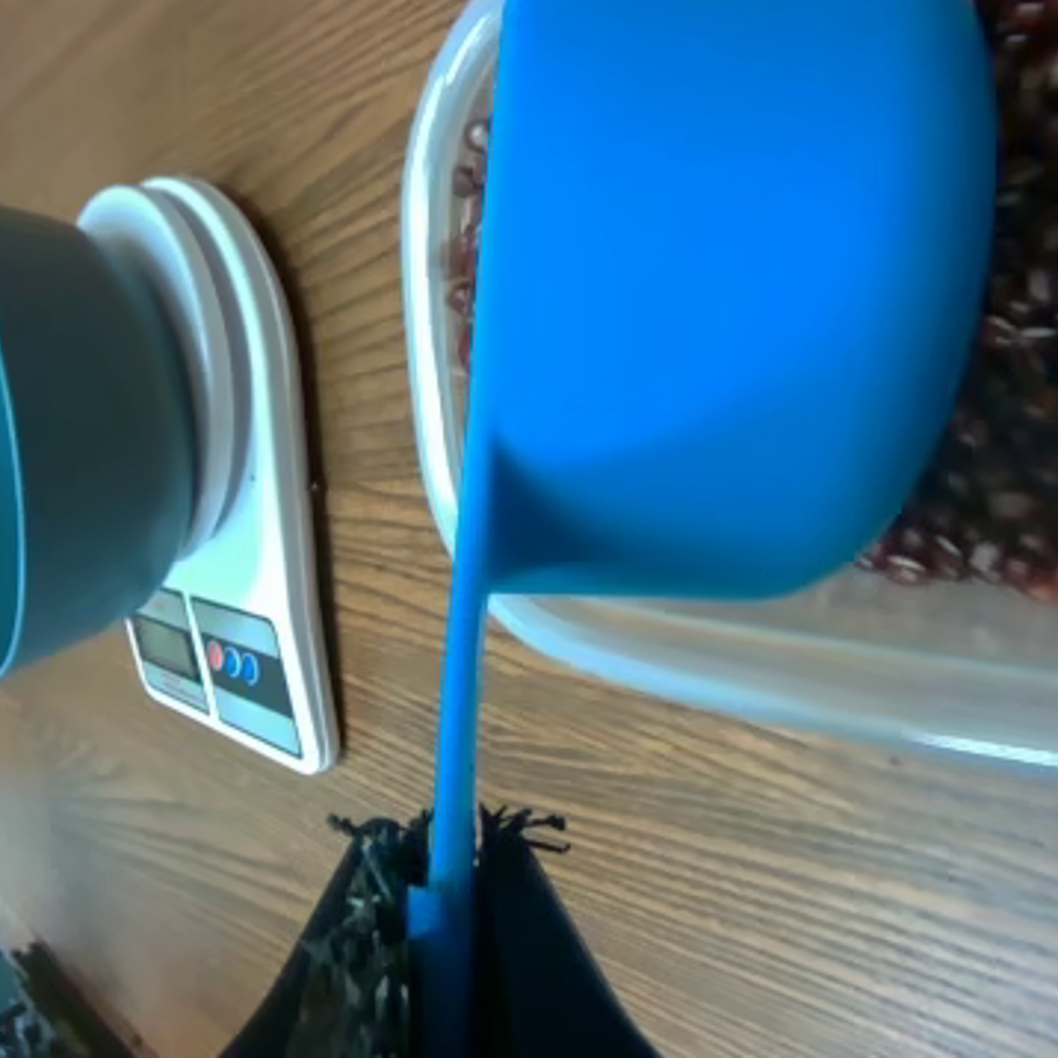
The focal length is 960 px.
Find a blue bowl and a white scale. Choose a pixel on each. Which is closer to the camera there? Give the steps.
Blue bowl: at (33, 350), depth: about 26.9 cm
White scale: at (229, 628), depth: about 36.8 cm
Depths: 26.9 < 36.8
Answer: blue bowl
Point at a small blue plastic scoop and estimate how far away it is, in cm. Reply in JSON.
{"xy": [743, 196], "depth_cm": 9.6}
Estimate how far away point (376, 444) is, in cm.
31.4
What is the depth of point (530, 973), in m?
0.063
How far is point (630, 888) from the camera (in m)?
0.257
